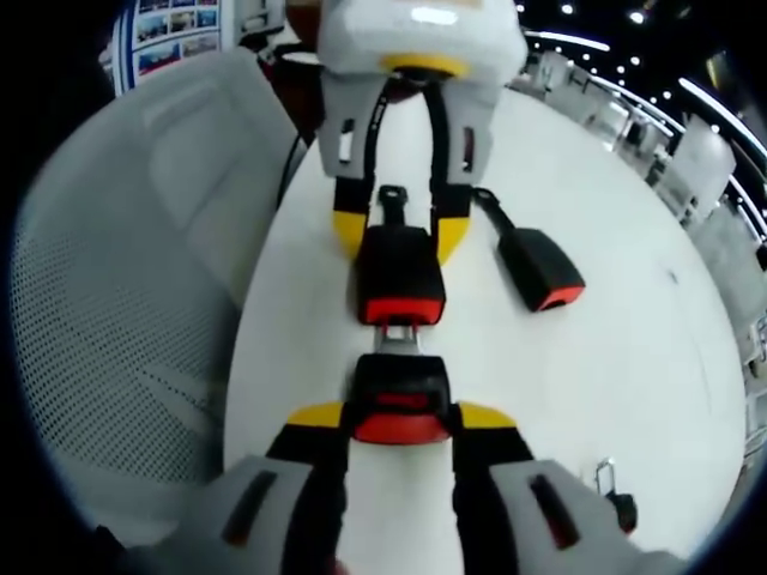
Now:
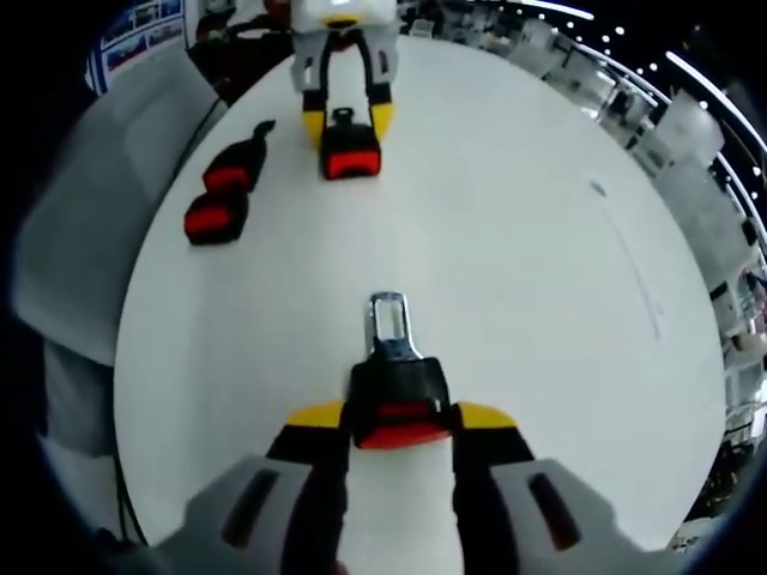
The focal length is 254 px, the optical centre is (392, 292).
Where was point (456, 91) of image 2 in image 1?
[550, 161]
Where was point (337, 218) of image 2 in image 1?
[542, 364]
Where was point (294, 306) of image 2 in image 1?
hidden
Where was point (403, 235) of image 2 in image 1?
[592, 378]
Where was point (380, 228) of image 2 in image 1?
[577, 372]
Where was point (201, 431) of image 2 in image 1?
out of view
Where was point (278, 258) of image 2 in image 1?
hidden
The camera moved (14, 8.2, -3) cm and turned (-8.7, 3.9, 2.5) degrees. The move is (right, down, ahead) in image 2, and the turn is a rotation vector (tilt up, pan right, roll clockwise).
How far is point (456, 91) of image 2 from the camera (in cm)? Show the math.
Same point in image 1: (550, 161)
Lens distortion: too large to triangulate
Depth ≈ 37.3 cm
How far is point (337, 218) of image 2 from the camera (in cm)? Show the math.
Same point in image 1: (542, 364)
Lens distortion: too large to triangulate
Depth ≈ 19.3 cm
